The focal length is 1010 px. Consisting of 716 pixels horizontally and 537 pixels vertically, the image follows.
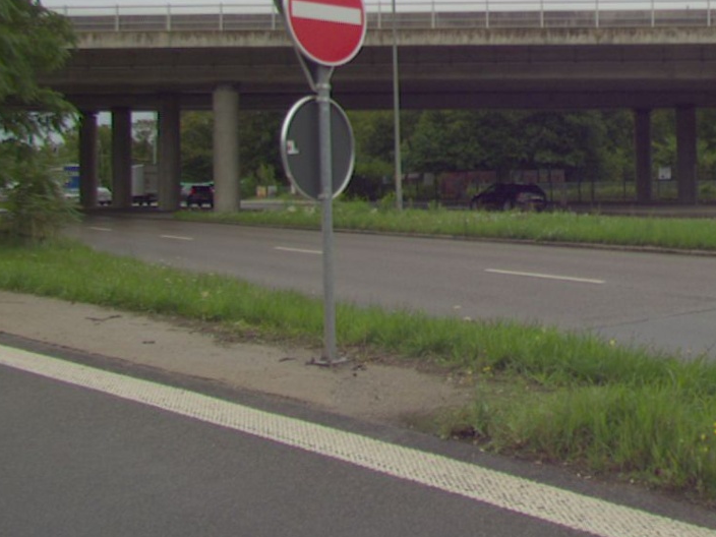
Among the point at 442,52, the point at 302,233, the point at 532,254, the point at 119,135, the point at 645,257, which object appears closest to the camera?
the point at 645,257

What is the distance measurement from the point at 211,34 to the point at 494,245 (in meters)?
24.9

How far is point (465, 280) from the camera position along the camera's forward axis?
15.8m

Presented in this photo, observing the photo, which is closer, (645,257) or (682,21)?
(645,257)

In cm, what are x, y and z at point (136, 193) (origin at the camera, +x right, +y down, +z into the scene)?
(-1622, -564, 8015)

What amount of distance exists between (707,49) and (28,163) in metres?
28.6

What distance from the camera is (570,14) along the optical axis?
41.4m

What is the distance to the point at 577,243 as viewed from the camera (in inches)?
817

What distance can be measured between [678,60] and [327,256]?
26.5 m

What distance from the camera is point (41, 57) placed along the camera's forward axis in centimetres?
2287

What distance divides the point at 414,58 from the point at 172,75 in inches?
449

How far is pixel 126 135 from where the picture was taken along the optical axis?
66.1 m

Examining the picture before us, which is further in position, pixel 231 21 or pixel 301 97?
pixel 301 97

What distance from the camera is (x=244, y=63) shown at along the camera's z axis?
155ft

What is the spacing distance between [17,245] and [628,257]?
50.3ft

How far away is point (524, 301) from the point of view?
42.5 ft

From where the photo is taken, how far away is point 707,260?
16.6 m

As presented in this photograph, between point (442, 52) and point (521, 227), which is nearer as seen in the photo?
point (521, 227)

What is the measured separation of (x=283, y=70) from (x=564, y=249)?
27.3 metres

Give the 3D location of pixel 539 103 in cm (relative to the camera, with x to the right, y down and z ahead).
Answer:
(1080, -949, 5928)

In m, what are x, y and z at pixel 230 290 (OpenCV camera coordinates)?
(-1.52, 0.23, 13.13)

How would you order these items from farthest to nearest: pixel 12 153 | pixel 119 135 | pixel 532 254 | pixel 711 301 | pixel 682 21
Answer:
pixel 119 135
pixel 682 21
pixel 12 153
pixel 532 254
pixel 711 301

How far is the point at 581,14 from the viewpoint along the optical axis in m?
40.8
